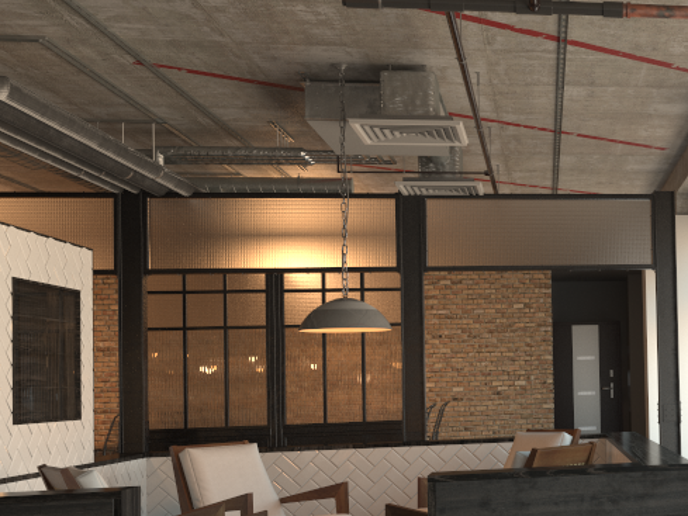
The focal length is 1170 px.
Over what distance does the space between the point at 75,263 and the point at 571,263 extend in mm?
3492

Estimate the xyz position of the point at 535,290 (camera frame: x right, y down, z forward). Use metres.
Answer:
(2.13, 0.36, 14.21)

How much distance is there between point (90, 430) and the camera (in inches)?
317

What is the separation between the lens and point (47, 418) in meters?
7.47

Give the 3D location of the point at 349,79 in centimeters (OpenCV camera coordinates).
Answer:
(5, -109, 775)

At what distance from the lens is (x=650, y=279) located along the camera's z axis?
42.1ft

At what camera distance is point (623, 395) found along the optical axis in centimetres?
1643

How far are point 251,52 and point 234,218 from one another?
2.74m

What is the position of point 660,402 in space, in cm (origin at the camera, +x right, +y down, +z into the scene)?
(237, 114, 919)

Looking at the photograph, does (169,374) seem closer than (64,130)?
No

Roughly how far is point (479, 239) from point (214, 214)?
1.92 meters

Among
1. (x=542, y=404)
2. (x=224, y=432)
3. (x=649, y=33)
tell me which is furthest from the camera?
(x=542, y=404)

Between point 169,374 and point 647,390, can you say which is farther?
point 647,390

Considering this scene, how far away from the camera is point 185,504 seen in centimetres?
789

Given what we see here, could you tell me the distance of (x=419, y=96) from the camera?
23.8 feet

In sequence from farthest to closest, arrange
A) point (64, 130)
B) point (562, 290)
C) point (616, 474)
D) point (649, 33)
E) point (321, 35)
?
point (562, 290), point (64, 130), point (321, 35), point (649, 33), point (616, 474)

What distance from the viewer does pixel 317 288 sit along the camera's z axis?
10.8 metres

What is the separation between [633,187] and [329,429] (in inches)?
141

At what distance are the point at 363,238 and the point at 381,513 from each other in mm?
2195

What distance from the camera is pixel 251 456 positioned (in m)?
8.19

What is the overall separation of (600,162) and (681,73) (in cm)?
301

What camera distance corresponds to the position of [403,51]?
704 cm
